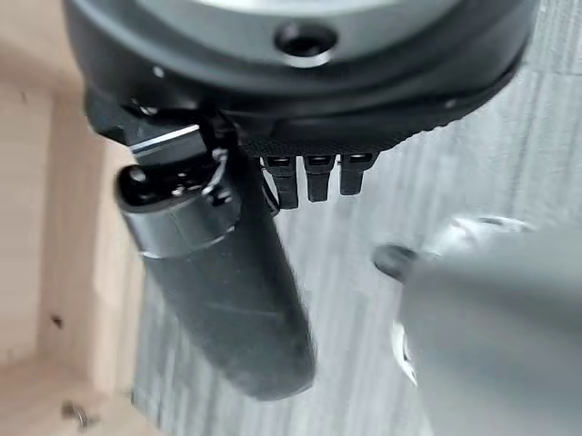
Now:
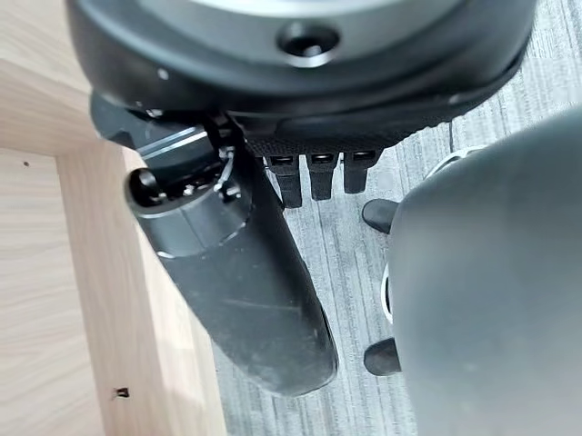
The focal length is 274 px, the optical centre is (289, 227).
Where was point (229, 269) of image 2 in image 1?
moved
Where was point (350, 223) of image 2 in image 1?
hidden
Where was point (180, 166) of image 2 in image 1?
on the gripper
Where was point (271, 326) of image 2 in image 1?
moved
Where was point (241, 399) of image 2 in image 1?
[153, 361]
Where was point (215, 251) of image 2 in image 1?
moved
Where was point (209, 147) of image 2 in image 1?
on the gripper
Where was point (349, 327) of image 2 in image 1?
hidden
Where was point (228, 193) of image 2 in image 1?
moved
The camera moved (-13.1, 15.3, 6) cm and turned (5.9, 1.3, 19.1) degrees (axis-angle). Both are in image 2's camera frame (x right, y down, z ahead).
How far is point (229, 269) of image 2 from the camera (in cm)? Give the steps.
In image 1: it moved, so can't triangulate
Depth by eye ≈ 6.4 cm
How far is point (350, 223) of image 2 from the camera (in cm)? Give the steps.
In image 1: hidden, so can't triangulate
Depth by eye ≈ 57.9 cm
